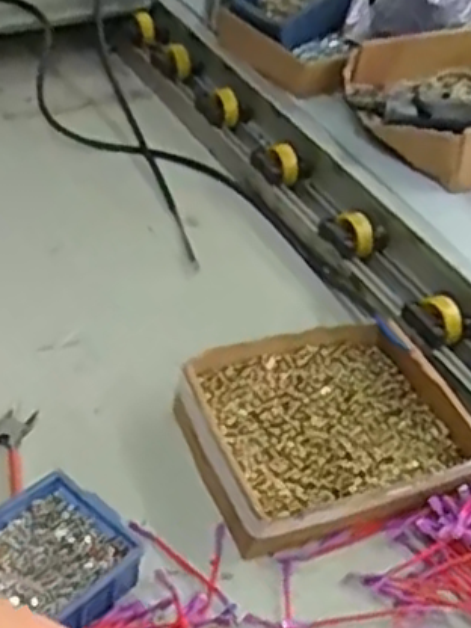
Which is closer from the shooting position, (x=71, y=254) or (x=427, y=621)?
(x=427, y=621)

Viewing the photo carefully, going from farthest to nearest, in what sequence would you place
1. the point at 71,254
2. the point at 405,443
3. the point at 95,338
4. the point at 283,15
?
the point at 283,15 > the point at 71,254 > the point at 95,338 > the point at 405,443

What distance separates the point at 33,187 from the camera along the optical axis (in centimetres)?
103.9

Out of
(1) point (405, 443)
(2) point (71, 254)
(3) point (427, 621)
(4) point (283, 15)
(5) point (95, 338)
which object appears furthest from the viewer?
(4) point (283, 15)

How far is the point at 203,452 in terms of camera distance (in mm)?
751

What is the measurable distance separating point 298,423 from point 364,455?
6.3cm

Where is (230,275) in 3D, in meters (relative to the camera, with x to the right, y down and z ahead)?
(-0.005, -0.039, 0.969)

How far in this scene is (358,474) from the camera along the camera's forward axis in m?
0.726

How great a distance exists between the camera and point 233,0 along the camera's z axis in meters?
1.143

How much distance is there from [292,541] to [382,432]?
0.423 feet

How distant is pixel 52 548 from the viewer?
0.652 metres

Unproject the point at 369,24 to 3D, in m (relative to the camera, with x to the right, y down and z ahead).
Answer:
(0.154, -0.330, 1.098)

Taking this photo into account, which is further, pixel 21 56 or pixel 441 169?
pixel 21 56

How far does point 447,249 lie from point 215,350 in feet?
0.840

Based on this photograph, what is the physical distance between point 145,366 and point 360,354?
193 millimetres

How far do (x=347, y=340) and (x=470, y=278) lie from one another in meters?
0.135

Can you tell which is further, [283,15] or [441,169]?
[283,15]

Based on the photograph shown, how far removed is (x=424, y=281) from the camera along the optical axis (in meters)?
0.935

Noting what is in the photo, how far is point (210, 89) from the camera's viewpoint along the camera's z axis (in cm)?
117.3

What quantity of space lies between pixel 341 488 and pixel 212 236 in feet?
1.299

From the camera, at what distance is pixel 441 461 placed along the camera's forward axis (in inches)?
29.47

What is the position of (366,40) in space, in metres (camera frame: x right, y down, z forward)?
(0.150, -0.312, 1.094)

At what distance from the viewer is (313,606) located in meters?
0.667
